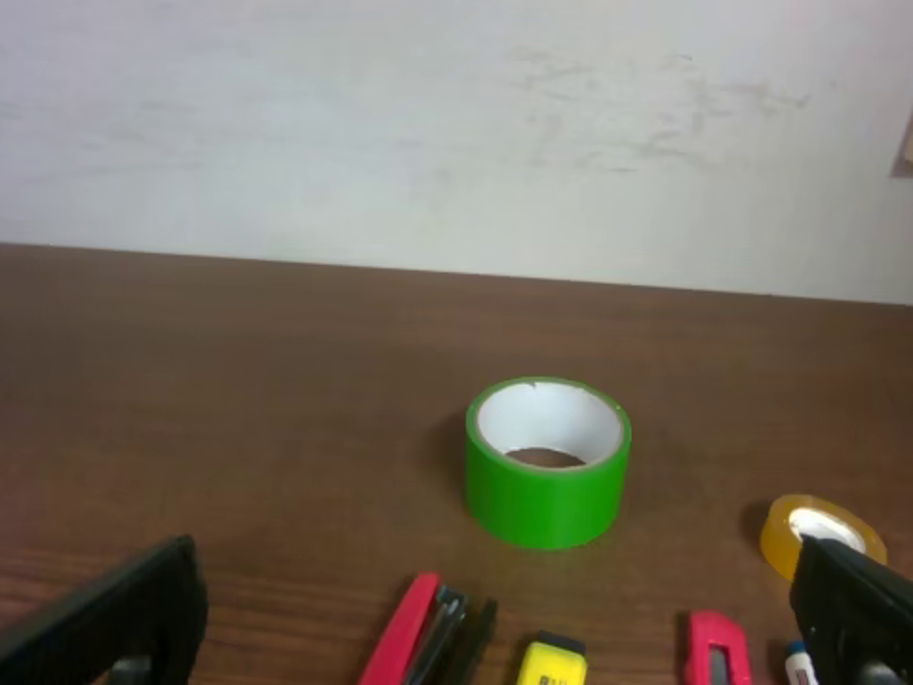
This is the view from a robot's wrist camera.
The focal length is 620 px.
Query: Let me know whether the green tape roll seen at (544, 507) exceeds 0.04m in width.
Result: yes
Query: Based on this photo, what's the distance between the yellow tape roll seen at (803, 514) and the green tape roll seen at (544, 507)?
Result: It comes to 0.141m.
